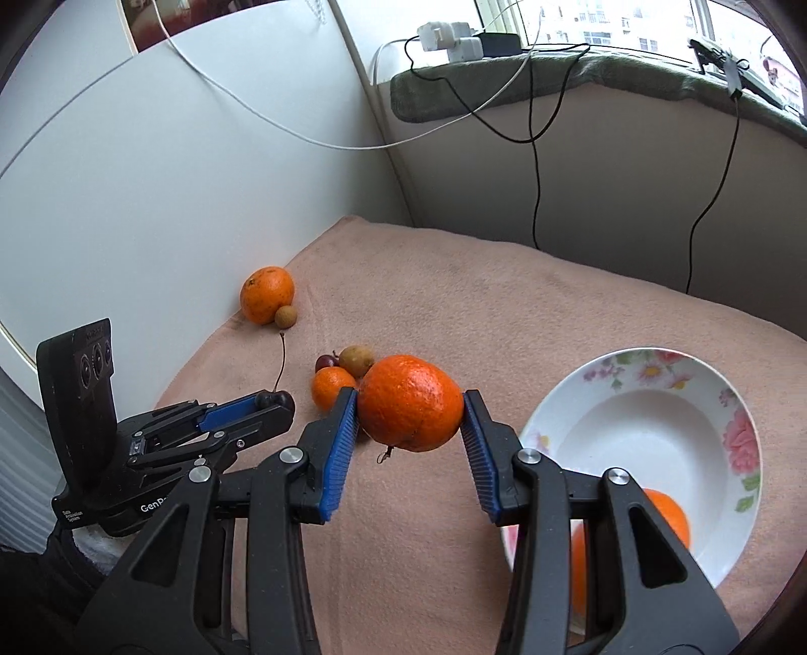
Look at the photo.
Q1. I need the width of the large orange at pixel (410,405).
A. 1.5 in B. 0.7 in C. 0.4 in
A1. A. 1.5 in

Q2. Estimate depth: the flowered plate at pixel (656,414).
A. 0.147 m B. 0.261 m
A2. A. 0.147 m

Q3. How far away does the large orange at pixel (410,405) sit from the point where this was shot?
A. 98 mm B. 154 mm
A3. A. 98 mm

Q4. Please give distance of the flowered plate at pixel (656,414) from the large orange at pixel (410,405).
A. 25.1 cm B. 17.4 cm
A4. B. 17.4 cm

